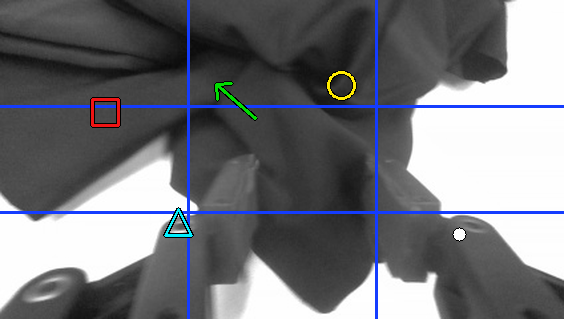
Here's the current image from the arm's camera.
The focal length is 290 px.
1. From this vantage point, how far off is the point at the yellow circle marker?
About 122 mm
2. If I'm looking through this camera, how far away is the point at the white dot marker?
About 65 mm
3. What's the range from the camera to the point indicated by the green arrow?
About 132 mm
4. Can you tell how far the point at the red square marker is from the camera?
About 108 mm
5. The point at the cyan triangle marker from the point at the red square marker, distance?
About 66 mm
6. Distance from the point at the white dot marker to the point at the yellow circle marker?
About 76 mm
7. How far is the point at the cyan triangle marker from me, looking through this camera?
About 69 mm
